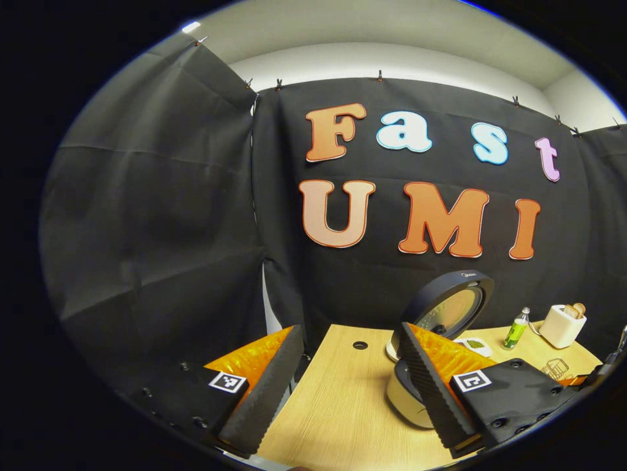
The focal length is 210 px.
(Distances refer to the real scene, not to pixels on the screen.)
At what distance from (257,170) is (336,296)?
0.775m

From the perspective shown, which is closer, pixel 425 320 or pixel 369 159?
pixel 425 320

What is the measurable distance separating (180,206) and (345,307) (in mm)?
824

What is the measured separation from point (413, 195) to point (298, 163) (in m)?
0.519

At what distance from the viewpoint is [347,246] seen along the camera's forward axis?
856 mm

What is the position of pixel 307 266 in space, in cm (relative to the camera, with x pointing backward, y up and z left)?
(-98.6, -16.7, 2.9)

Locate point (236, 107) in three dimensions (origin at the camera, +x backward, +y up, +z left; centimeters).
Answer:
(-77.0, 67.8, 40.0)

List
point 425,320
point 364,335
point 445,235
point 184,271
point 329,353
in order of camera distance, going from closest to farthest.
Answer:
point 425,320 < point 184,271 < point 329,353 < point 445,235 < point 364,335

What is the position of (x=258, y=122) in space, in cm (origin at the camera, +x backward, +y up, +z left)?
(-92.3, 66.1, 31.5)

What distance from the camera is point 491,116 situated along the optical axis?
54.0 cm

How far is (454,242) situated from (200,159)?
3.342 ft

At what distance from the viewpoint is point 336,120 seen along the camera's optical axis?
80.7 cm

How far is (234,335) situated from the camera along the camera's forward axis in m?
0.746

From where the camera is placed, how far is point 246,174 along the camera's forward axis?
0.918 metres

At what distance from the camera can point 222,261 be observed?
73.4 cm

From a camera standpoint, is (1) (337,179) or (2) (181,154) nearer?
(2) (181,154)

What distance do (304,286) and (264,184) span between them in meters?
0.607

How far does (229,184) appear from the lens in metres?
0.802

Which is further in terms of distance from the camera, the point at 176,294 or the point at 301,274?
the point at 301,274

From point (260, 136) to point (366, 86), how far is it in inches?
23.28

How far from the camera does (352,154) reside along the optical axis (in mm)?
792

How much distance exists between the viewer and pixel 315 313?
3.379 ft

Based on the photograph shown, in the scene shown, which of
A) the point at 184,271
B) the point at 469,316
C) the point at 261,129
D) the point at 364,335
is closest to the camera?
the point at 469,316
